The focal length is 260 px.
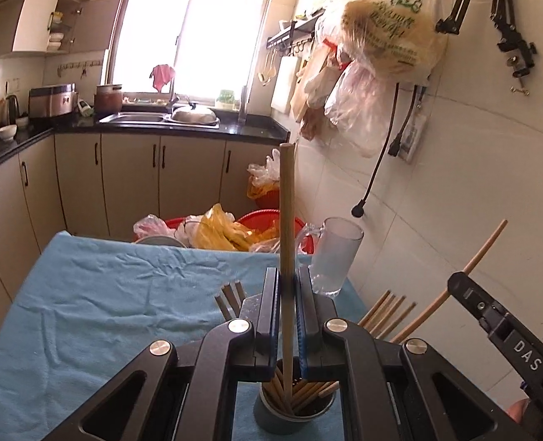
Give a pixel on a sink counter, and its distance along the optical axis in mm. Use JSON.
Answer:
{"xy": [162, 129], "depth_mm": 1227}

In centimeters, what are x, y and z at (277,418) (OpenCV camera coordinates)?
(0.2, 21.2, 21.4)

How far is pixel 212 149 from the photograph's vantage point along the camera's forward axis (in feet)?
4.418

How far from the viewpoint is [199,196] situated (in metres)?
1.463

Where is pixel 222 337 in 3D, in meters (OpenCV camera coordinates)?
(-0.016, 0.037, 0.074)

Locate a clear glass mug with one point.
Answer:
(336, 256)

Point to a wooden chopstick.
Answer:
[287, 223]

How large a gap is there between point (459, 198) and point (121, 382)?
1.744ft

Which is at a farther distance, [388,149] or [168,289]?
[388,149]

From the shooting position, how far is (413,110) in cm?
49.5

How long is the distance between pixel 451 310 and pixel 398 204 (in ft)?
0.934

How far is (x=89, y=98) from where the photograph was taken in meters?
1.405

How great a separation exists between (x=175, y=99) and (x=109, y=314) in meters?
1.505

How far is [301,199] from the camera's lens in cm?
116.6

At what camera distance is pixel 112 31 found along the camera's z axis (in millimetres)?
1216

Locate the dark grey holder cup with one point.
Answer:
(294, 415)

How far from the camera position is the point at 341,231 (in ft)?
1.526

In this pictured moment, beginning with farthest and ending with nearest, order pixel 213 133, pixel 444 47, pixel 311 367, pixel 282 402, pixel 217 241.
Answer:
pixel 213 133 → pixel 217 241 → pixel 444 47 → pixel 282 402 → pixel 311 367

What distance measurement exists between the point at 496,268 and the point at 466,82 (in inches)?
14.18

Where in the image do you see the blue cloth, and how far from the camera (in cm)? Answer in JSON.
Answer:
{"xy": [102, 306], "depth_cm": 35.6}

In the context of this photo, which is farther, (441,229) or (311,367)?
(441,229)

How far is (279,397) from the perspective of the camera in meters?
0.225
